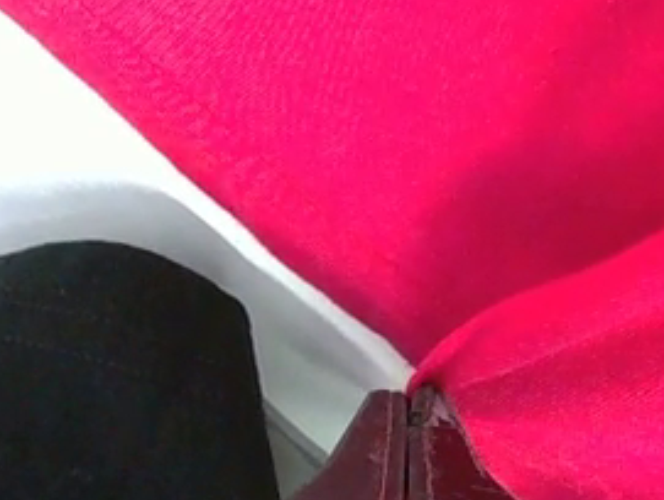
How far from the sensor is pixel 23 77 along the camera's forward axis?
17.2 centimetres

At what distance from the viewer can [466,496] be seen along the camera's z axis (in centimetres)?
9.7

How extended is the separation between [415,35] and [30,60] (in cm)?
7.2

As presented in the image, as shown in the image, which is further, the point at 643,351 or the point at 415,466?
the point at 643,351

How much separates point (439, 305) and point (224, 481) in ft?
0.15

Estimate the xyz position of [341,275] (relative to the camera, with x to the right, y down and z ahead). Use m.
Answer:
(0.002, 0.004, 0.163)

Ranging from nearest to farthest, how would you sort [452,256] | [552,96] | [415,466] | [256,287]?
[415,466] < [552,96] < [452,256] < [256,287]

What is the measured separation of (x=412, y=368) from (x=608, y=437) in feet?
0.12

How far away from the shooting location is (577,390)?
0.15 m

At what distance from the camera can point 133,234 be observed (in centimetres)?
18.3

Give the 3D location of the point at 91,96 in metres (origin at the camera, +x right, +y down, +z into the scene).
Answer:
(-0.040, -0.026, 0.167)

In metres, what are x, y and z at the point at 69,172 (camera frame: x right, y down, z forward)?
(-0.048, -0.014, 0.181)

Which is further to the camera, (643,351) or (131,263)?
(131,263)

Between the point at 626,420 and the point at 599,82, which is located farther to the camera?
the point at 626,420

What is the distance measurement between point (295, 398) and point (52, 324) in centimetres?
5.1

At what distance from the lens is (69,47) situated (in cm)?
16.2

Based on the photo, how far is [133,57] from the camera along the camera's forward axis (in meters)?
0.16

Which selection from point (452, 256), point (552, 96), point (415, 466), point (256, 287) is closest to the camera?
point (415, 466)

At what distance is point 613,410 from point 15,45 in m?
0.12

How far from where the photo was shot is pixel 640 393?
0.14 m

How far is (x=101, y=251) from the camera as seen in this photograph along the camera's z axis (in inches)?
6.59

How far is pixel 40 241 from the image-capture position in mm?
197

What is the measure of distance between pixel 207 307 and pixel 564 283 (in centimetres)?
6.2
